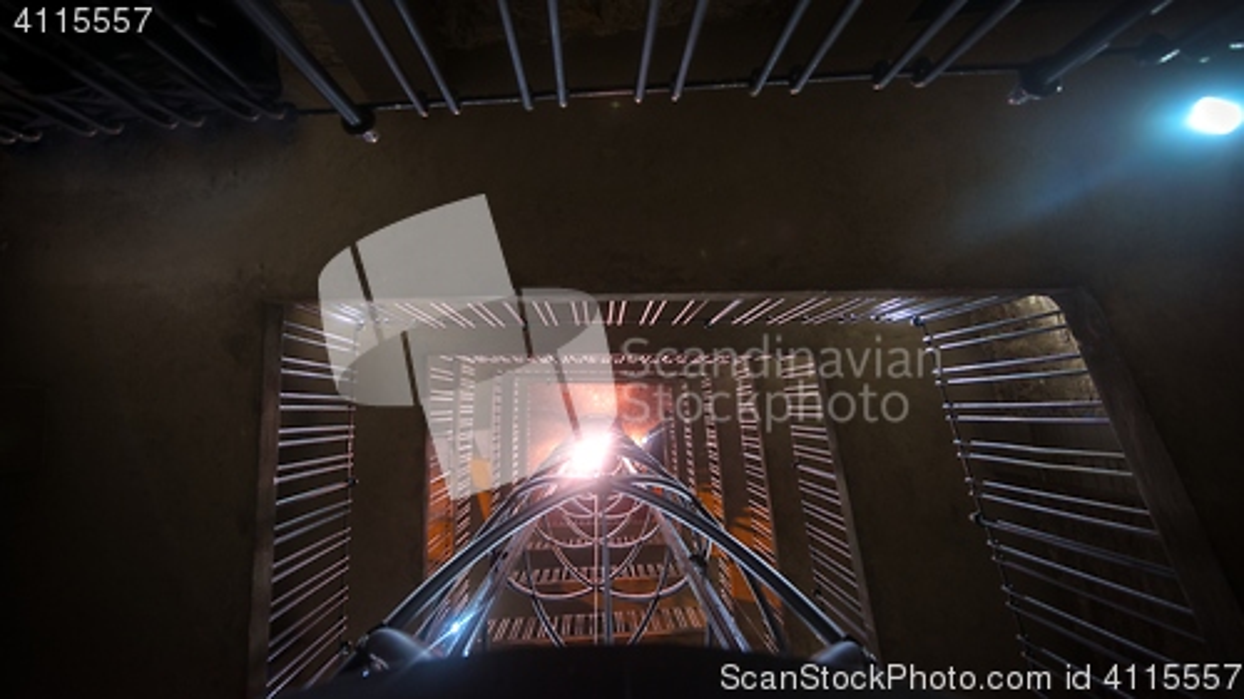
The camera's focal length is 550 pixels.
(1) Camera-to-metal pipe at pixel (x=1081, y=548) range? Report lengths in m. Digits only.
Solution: 1.28
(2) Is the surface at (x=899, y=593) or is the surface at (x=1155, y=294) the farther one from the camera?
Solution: surface at (x=899, y=593)
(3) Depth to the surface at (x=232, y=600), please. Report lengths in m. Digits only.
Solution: 1.19
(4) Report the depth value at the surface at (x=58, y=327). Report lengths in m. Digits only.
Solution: 1.25
